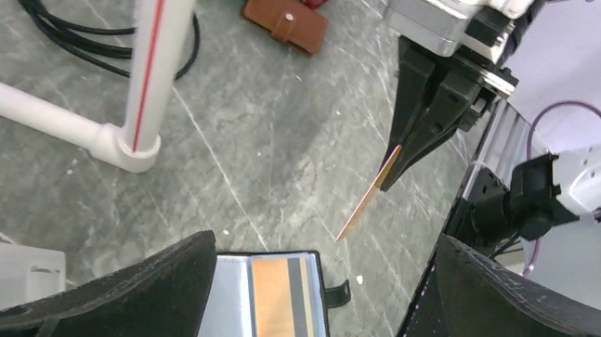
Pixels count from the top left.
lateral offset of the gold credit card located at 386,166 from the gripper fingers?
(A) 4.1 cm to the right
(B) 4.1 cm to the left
(A)
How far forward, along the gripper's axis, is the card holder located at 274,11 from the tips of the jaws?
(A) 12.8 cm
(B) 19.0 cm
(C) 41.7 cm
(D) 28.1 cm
(C)
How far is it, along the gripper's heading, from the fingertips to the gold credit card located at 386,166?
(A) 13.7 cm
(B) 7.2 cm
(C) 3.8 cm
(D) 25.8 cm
(A)
